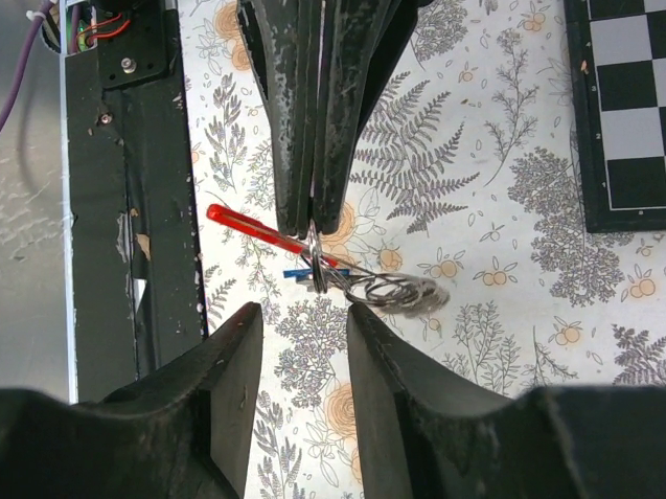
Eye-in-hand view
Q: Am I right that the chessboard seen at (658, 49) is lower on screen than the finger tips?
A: No.
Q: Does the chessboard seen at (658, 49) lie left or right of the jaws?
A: The chessboard seen at (658, 49)? right.
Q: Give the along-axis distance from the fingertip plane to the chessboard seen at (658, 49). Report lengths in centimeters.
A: 23.0 cm along the approach axis.
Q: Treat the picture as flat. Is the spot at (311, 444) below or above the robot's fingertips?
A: In the picture, the spot at (311, 444) is below the robot's fingertips.
